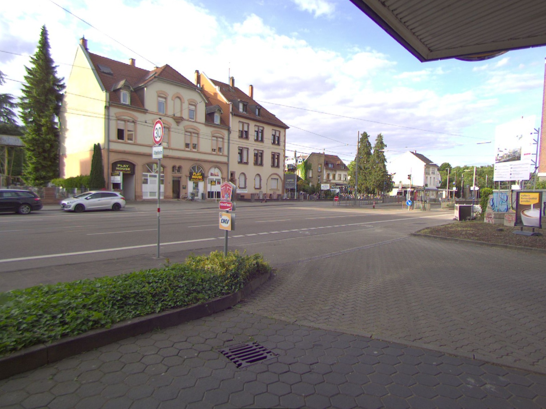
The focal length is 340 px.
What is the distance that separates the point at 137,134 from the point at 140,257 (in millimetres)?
30128

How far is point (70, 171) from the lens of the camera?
37798 millimetres

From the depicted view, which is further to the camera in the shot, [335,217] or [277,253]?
[335,217]

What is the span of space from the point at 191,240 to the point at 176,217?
24.2ft

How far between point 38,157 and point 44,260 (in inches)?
1508

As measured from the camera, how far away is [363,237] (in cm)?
1288

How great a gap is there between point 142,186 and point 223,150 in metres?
12.1

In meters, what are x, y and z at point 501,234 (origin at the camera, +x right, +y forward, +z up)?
(7.74, 11.45, -0.98)

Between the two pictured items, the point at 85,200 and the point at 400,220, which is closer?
the point at 400,220

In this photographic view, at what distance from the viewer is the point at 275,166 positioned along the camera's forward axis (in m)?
52.5

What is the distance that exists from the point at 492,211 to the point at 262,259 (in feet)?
55.3

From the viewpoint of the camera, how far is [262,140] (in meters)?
49.8

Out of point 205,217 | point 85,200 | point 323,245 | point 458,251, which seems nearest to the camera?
point 458,251

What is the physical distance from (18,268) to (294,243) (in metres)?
7.31

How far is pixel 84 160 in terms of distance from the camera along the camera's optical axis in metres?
35.1

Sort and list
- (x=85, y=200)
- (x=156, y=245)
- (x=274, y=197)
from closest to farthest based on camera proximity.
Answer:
(x=156, y=245) < (x=85, y=200) < (x=274, y=197)

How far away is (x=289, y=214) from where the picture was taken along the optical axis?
73.5 feet

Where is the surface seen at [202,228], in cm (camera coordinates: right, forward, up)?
(-305, 1456, -99)

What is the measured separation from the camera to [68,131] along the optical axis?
124ft

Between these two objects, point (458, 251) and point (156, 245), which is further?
point (156, 245)

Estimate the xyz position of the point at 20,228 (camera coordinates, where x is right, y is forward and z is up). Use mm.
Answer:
(-9597, 12704, -863)

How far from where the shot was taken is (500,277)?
20.8 ft

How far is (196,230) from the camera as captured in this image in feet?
45.9
